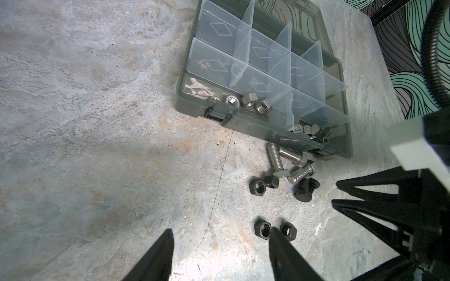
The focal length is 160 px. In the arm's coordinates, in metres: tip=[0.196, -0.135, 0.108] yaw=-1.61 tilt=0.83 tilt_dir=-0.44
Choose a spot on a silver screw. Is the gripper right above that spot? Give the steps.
Silver screw: pixel (299, 158)
Going straight down, the gripper lands at: (185, 214)
Error right in the image ≈ 0.175 m
Error up in the image ≈ 0.072 m
Image right, in the arm's axes = (cos(yaw), sin(yaw)) = (cos(-1.61), sin(-1.61)) = (-0.039, -0.999)
Image up, in the arm's axes = (-sin(yaw), cos(yaw)) = (0.999, -0.039)
Move = error right × image right + error up × image up = 0.175 × (-0.039, -0.999) + 0.072 × (0.999, -0.039) = (0.065, -0.178) m
Goal = tip + move = (0.196, -0.135) + (0.065, -0.178) = (0.261, -0.313) m
Length of the move = √(0.065² + (-0.178)²) = 0.189 m
Lined up (within 0.02 m)? 0.189 ≥ 0.02, so no
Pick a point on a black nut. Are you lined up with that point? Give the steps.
Black nut: pixel (288, 229)
Going straight down, the gripper lands at: (185, 214)
Error right in the image ≈ 0.144 m
Error up in the image ≈ -0.025 m
Image right, in the arm's axes = (cos(yaw), sin(yaw)) = (cos(-1.61), sin(-1.61)) = (-0.039, -0.999)
Image up, in the arm's axes = (-sin(yaw), cos(yaw)) = (0.999, -0.039)
Move = error right × image right + error up × image up = 0.144 × (-0.039, -0.999) + (-0.025) × (0.999, -0.039) = (-0.031, -0.143) m
Goal = tip + move = (0.196, -0.135) + (-0.031, -0.143) = (0.165, -0.278) m
Length of the move = √((-0.031)² + (-0.143)²) = 0.146 m
Lined up (within 0.02 m)? 0.146 ≥ 0.02, so no
